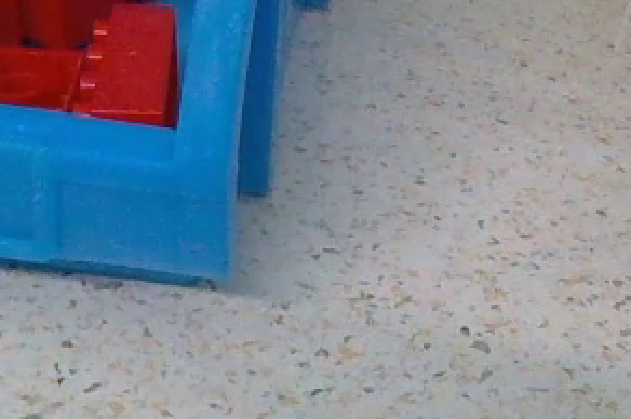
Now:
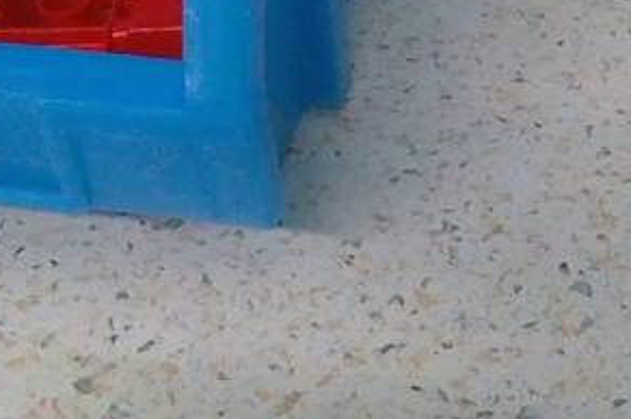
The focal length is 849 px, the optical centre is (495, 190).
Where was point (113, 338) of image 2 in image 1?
[59, 380]
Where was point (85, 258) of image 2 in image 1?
[29, 312]
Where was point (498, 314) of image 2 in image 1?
[411, 365]
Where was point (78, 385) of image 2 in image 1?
out of view
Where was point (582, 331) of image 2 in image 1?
[482, 380]
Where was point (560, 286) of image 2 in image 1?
[462, 344]
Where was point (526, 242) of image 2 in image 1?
[432, 310]
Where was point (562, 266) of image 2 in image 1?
[464, 329]
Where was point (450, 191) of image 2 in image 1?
[365, 267]
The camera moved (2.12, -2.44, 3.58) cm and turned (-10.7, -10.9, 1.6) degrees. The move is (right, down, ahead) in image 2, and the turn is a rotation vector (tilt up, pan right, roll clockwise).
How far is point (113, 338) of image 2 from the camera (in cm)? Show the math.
Same point in image 1: (59, 380)
Lens distortion: small
Without the rotation = (59, 380) rotated by (10.7, 10.9, -1.6) degrees = (258, 219)
Disparity in x = 258 - 113 = 145 px
Pixels from centre = 258 - 495 = -237 px
Depth = (focal length * move right - pixels from centre * move ahead) / disparity = (849 * 2.12 - (-237) * 3.58) / 145 = (1799.88 - (-848.46)) / 145 = 2648.34 / 145 = 18.3 cm
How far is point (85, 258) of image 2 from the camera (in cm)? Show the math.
Same point in image 1: (29, 312)
Lens distortion: small
Without the rotation = (29, 312) rotated by (10.7, 10.9, -1.6) degrees = (226, 159)
Disparity in x = 226 - 85 = 141 px
Pixels from centre = 226 - 495 = -269 px
Depth = (focal length * move right - pixels from centre * move ahead) / disparity = (849 * 2.12 - (-269) * 3.58) / 141 = (1799.88 - (-963.02)) / 141 = 2762.9 / 141 = 19.6 cm
